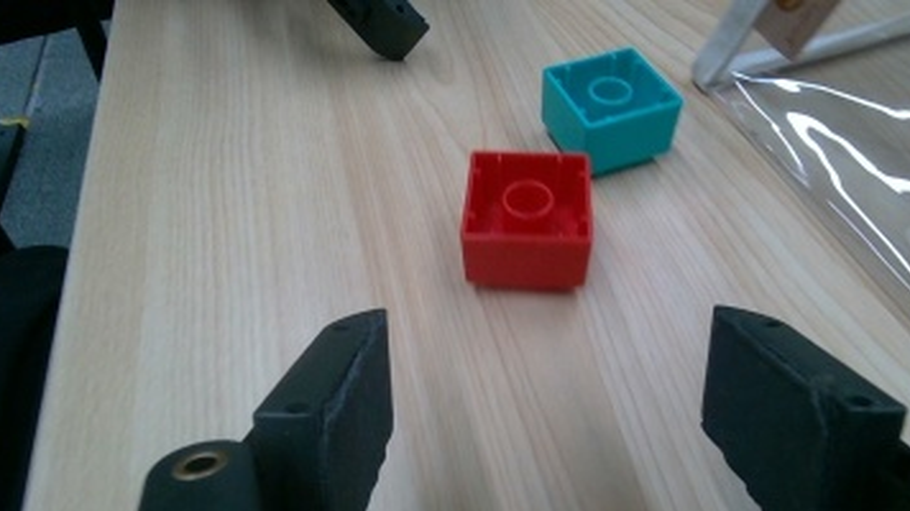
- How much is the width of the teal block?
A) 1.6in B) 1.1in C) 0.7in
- A
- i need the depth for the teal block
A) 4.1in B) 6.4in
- B
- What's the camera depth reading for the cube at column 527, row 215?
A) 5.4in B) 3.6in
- A
